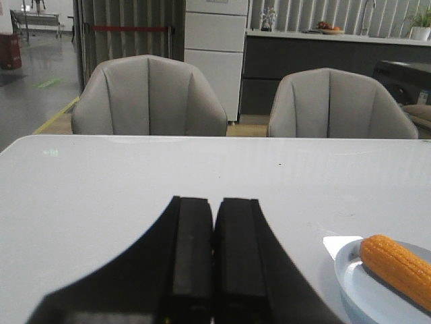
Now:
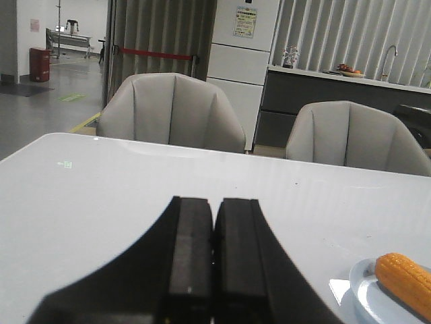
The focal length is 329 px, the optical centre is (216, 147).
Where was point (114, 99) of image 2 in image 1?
[86, 90]
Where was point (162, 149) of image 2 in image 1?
[144, 140]
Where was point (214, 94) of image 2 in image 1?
[191, 74]
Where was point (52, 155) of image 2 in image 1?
[27, 163]
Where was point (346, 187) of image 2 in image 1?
[329, 162]
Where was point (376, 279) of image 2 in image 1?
[361, 262]
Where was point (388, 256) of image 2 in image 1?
[371, 240]
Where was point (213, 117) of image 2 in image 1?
[191, 98]
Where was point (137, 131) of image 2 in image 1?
[115, 122]
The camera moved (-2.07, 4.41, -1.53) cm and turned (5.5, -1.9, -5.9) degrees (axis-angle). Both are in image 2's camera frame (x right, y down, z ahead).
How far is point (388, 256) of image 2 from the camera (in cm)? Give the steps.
Same point in image 1: (371, 240)
Lens distortion: small
With the camera's turn undone = (371, 240) rotated by (-5.5, 1.9, 5.9) degrees = (378, 294)
Disparity in y = 294 - 256 = 38 px
Pixels from centre = 294 - 147 = 147 px
Depth = (focal length · move down - pixels from centre · move ahead) / disparity = (329 · 4.41 - 147 · (-1.53)) / 38 = (1450.89 - (-224.91)) / 38 = 1675.8 / 38 = 44.1 cm
